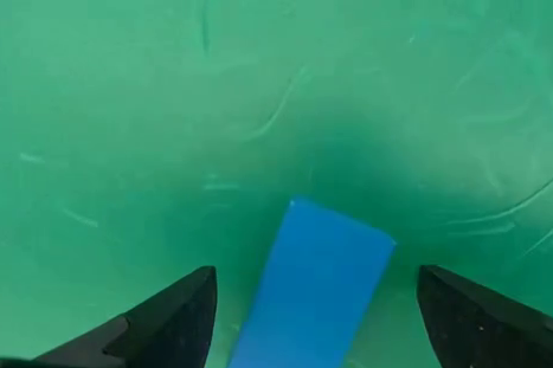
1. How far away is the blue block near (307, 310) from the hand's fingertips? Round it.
Something like 1 cm.
